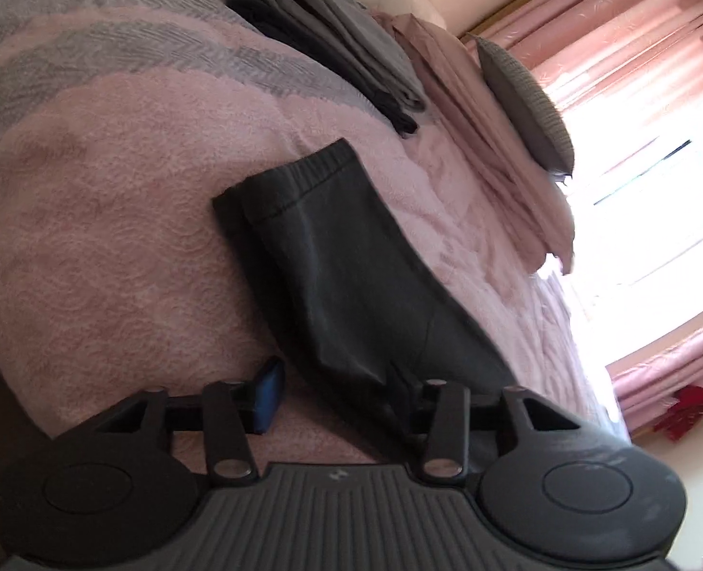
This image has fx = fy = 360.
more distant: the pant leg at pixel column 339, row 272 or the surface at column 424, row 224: The surface at column 424, row 224.
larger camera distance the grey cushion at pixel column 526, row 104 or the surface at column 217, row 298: The grey cushion at pixel column 526, row 104.
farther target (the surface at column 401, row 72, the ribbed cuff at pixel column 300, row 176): The surface at column 401, row 72.
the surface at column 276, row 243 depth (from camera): 14.4 centimeters.
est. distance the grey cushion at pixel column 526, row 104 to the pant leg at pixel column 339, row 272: 80.8 centimeters.
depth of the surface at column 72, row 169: 10.5 centimeters.
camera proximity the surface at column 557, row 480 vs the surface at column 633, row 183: The surface at column 557, row 480.
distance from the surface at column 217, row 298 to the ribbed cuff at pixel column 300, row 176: 7.8 centimeters.
